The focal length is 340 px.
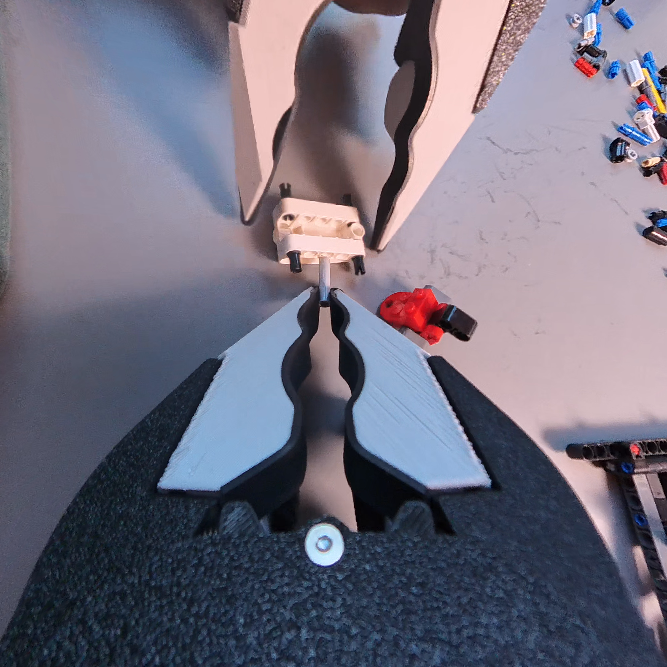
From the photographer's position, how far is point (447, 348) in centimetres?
16.8

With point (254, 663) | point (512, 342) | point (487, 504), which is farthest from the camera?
point (512, 342)

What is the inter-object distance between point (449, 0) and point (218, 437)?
5.71 inches

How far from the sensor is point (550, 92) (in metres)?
0.224

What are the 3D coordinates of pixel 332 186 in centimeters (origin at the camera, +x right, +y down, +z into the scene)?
(-0.1, -7.5, 17.0)

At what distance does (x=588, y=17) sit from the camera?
0.798ft

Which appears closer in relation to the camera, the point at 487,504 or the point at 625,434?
the point at 487,504

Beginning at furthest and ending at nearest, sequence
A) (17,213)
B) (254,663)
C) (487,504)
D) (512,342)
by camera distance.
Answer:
(512,342)
(17,213)
(487,504)
(254,663)

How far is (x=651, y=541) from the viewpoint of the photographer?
16.4 cm

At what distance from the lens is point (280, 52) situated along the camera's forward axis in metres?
0.106

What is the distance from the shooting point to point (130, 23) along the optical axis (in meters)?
0.158

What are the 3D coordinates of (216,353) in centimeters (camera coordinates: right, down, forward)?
(-4.9, 0.8, 14.0)

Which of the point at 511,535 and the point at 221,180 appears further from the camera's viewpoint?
the point at 221,180

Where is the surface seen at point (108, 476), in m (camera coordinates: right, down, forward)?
(-0.043, 0.027, 0.065)

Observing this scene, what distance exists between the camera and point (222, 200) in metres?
0.153

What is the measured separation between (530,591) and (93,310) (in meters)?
0.154

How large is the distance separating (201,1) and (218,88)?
2.08 inches

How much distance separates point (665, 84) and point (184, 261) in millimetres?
363

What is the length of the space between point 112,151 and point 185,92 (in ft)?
0.151

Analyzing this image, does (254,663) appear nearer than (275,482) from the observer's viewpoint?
Yes

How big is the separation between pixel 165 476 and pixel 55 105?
17.2cm

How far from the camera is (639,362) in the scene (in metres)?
0.197

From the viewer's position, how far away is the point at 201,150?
0.155 m
